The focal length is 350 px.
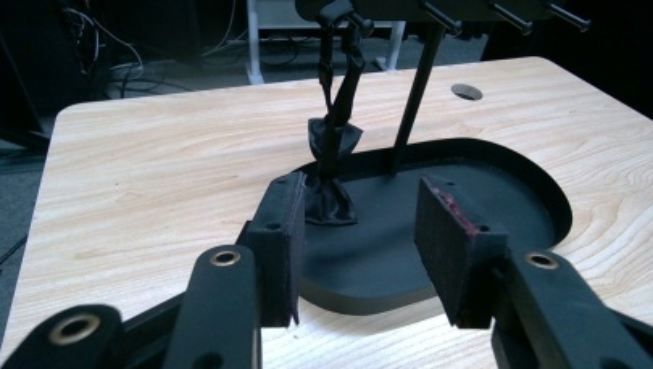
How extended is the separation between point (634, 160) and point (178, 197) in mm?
559

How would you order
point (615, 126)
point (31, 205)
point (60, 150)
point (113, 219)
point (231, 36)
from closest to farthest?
point (113, 219)
point (60, 150)
point (615, 126)
point (31, 205)
point (231, 36)

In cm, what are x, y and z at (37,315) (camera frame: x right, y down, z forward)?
(-20.4, 9.2, 24.7)

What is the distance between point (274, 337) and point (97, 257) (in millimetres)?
160

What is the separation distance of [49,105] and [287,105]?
4.289 feet

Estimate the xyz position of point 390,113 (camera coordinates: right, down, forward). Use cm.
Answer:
(8.8, -9.6, 47.5)

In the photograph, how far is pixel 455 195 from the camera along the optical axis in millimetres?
88

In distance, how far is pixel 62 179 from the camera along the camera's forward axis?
1.105ft

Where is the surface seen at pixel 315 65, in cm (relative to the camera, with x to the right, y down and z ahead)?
(-6.1, -64.3, 188.3)

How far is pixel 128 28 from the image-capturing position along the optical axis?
5.269 feet

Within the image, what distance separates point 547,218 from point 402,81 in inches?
11.38

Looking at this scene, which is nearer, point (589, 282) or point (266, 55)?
point (589, 282)

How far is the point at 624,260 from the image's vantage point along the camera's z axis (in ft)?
1.096

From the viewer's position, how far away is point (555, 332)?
50 mm

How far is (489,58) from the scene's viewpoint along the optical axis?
1.409 meters

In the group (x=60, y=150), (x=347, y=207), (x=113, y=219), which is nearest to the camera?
(x=347, y=207)

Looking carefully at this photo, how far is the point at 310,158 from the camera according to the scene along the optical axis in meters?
0.394

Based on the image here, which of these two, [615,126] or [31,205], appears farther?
[31,205]

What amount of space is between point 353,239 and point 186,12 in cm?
140.6

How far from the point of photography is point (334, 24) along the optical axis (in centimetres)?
19.8

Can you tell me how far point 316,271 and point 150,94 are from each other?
154.2 cm

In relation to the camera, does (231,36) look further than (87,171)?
Yes

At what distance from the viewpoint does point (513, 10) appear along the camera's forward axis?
0.275 metres
